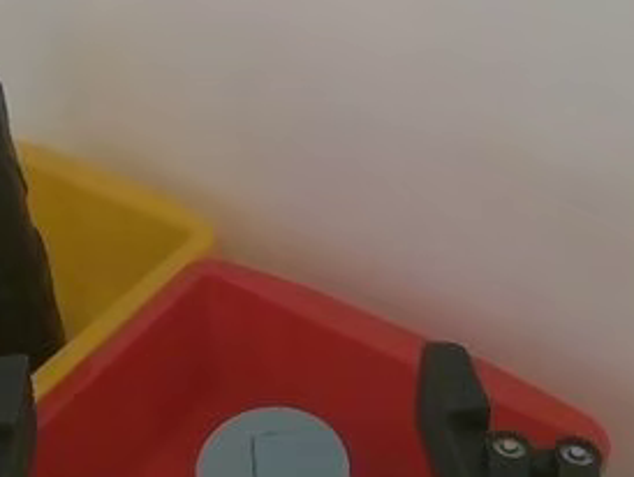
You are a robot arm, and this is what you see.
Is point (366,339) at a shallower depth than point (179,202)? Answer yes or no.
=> Yes
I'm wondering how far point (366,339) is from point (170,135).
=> The distance is about 0.157 metres.
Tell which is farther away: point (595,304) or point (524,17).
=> Point (595,304).
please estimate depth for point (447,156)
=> 0.355 metres.
